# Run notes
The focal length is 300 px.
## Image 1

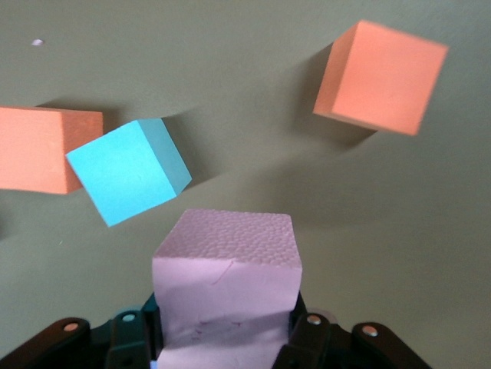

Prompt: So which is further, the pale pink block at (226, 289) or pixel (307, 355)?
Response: pale pink block at (226, 289)

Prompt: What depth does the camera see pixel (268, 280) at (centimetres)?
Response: 12.1

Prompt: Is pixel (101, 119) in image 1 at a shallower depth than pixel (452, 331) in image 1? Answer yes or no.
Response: yes

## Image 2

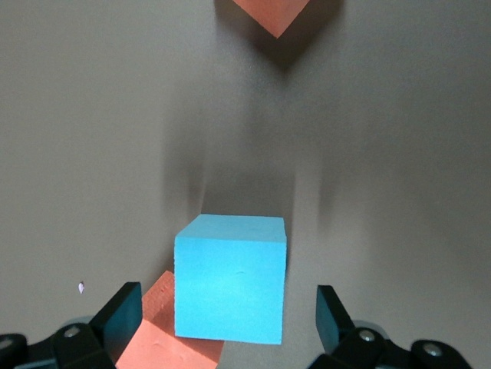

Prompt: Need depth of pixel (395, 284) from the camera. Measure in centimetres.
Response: 21.4

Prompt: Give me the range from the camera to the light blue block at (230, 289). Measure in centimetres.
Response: 16.4

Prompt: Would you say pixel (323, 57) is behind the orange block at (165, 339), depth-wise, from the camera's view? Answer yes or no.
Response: yes

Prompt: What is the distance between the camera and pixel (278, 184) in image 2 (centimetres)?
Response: 21.4

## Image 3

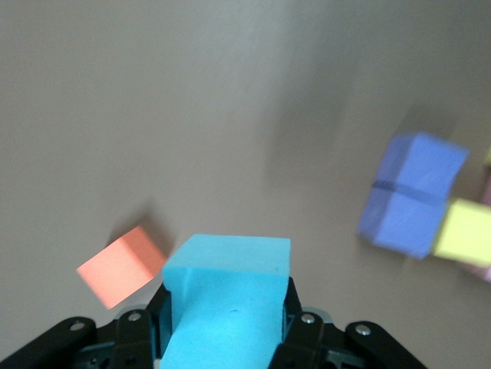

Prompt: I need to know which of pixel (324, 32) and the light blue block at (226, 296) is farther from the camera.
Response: pixel (324, 32)

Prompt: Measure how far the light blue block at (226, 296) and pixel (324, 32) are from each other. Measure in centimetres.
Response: 34.0

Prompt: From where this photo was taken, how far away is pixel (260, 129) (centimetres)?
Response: 37.0

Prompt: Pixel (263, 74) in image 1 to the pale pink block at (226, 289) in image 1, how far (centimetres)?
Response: 19.1

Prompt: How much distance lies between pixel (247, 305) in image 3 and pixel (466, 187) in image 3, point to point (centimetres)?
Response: 36.8

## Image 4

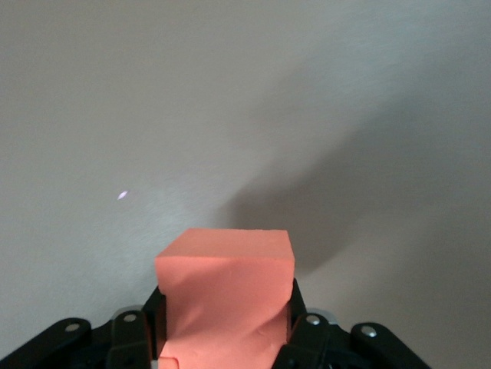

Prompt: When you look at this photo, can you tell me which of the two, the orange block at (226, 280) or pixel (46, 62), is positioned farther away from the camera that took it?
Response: pixel (46, 62)

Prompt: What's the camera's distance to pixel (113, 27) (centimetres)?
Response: 23.2

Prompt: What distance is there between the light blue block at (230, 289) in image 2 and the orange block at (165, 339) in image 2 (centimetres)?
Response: 5.2

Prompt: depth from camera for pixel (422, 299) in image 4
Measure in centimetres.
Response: 23.7

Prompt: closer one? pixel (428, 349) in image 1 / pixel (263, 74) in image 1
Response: pixel (263, 74) in image 1

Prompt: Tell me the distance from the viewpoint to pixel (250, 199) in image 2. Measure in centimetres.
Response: 21.7

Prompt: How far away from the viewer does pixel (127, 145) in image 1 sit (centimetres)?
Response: 20.9

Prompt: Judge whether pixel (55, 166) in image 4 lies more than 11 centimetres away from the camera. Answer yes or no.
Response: yes

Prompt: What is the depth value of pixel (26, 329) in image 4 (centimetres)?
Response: 25.6

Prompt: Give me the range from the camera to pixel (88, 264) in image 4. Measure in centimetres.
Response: 24.8

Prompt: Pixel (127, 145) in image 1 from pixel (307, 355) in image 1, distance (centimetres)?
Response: 17.8

